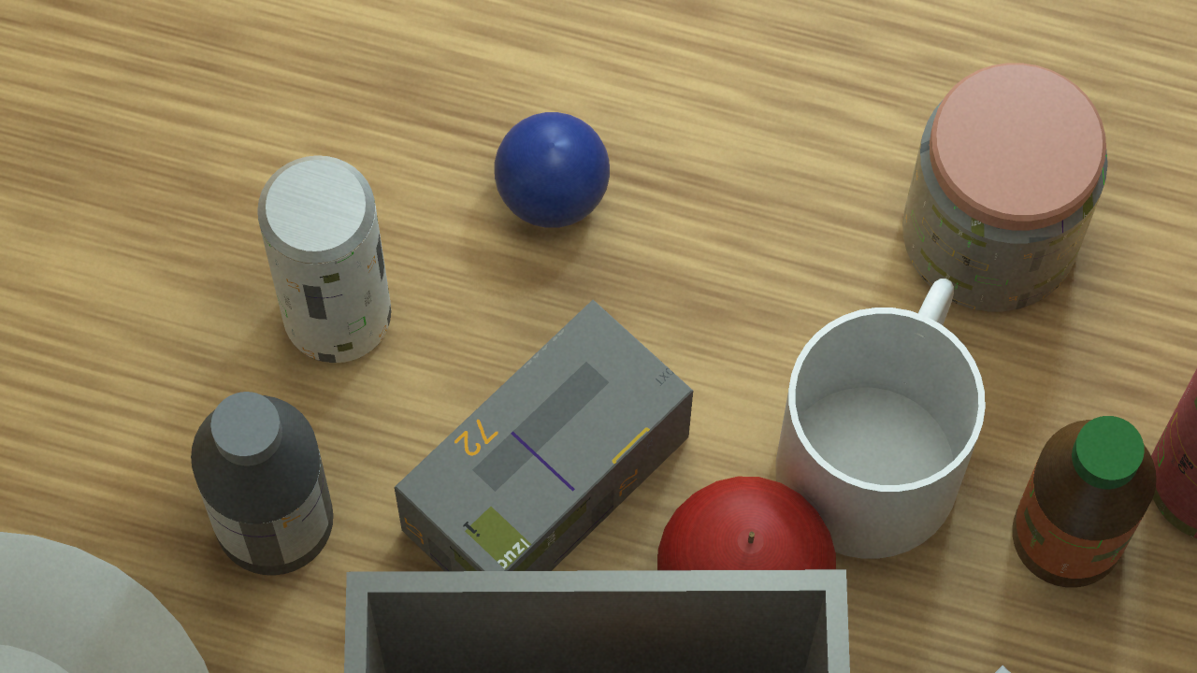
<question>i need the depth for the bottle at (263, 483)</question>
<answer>About 1.36 metres.</answer>
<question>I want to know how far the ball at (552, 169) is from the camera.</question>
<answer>About 1.47 metres.</answer>
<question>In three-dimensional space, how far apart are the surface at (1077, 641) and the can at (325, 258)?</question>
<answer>About 0.40 metres.</answer>
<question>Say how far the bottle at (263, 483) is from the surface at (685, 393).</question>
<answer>About 0.20 metres.</answer>
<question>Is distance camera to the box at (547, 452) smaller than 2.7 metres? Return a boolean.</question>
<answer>True</answer>
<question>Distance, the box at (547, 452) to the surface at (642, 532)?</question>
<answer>About 0.08 metres.</answer>
